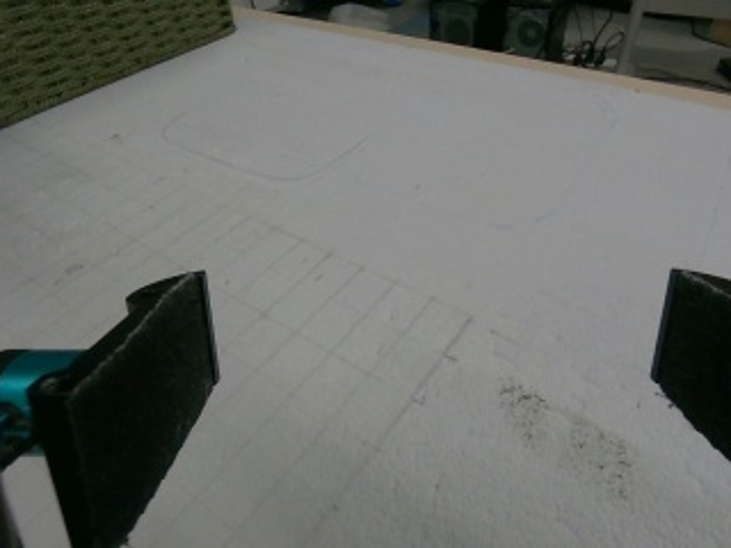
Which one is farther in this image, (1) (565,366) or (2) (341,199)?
(2) (341,199)

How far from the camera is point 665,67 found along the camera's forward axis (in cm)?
190.5

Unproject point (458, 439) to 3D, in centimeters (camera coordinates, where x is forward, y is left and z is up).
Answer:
(17.1, -3.2, -5.8)

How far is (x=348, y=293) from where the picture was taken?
22.7 centimetres

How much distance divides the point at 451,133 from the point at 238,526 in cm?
26.1

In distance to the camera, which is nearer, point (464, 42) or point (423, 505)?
point (423, 505)

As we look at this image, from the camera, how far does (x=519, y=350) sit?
0.196m

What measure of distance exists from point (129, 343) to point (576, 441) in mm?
151

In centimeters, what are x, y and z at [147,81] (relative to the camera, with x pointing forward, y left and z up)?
(43.2, 18.8, 16.7)

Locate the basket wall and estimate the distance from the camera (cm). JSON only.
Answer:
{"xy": [21, 55], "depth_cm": 37.5}

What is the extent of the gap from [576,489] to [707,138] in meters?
0.258

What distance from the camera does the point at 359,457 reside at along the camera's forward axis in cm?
16.9

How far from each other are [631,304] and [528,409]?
0.239 ft

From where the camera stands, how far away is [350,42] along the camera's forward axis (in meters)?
0.469

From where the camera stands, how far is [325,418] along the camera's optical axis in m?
0.181

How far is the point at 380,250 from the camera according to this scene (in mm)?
247

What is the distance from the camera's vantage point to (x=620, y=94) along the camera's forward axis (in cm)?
35.2
